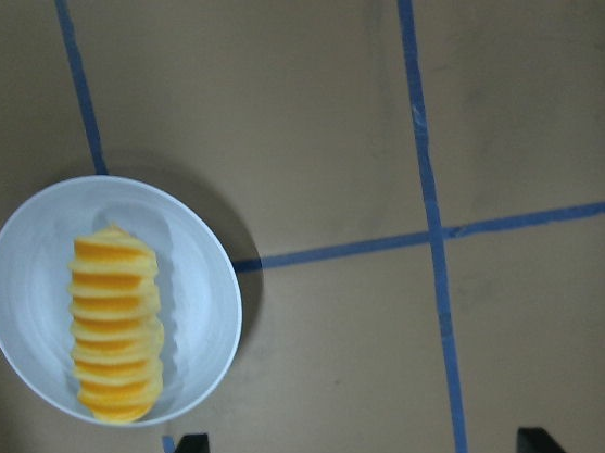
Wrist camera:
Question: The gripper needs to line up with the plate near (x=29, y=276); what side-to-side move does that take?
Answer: 24.6 centimeters left

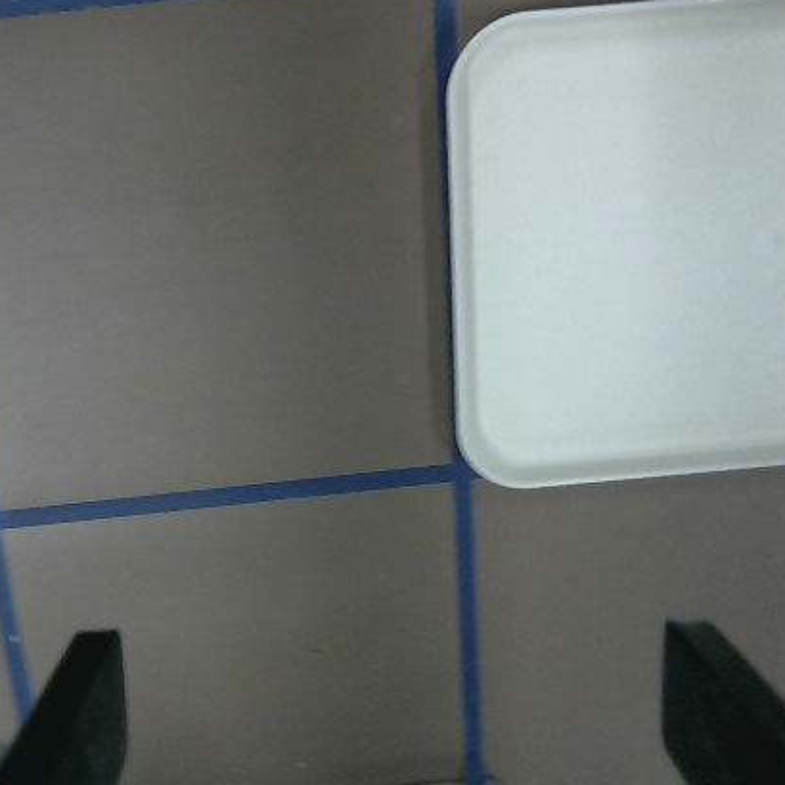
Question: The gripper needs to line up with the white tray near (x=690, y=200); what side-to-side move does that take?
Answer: 15.8 centimeters right

